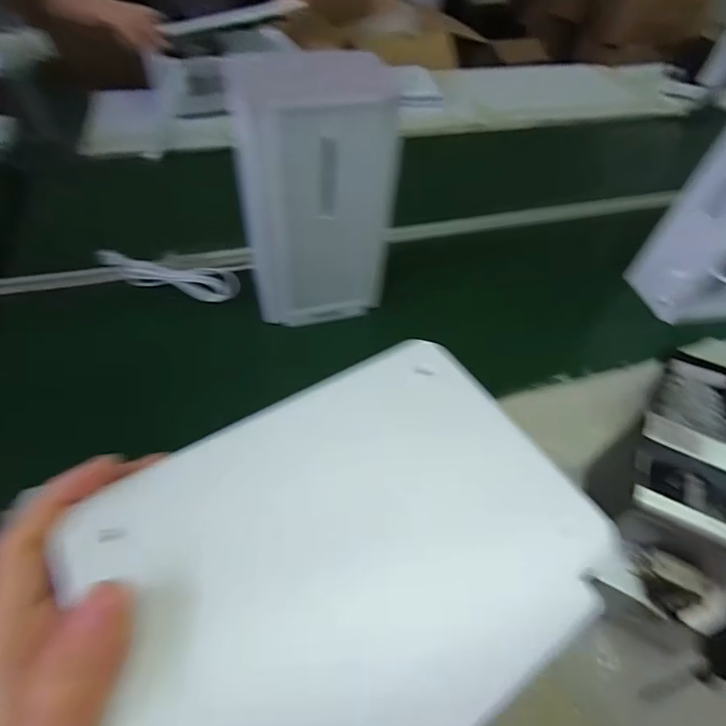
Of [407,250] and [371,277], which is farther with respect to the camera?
[407,250]

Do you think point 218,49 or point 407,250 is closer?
point 407,250

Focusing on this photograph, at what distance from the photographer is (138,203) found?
3.360ft

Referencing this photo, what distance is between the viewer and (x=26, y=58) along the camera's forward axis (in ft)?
2.827

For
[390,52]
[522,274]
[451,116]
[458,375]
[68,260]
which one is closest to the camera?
[458,375]

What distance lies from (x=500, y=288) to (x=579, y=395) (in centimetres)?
23.0

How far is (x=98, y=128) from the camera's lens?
3.405ft

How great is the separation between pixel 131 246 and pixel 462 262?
0.743 meters

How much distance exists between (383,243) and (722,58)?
1.604 m

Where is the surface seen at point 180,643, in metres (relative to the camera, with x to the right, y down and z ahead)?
(-0.063, 0.097, 0.157)

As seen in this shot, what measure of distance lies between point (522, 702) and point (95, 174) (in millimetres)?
1175

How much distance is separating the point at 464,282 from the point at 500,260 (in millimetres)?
71

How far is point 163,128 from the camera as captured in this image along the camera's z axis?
1074 mm

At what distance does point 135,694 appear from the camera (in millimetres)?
145

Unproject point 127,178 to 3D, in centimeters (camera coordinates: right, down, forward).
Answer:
(-52.5, -41.1, 100.9)

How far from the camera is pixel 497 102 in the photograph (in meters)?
1.338

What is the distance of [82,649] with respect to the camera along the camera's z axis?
0.470ft

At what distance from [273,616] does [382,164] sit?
1.794 ft

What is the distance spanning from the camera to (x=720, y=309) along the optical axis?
863 millimetres

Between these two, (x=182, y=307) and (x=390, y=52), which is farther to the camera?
(x=390, y=52)

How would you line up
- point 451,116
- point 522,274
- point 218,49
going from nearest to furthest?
point 522,274
point 218,49
point 451,116

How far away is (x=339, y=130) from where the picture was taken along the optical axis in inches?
20.70

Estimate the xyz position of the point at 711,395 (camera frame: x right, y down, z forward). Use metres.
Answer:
(0.504, 0.047, 0.653)
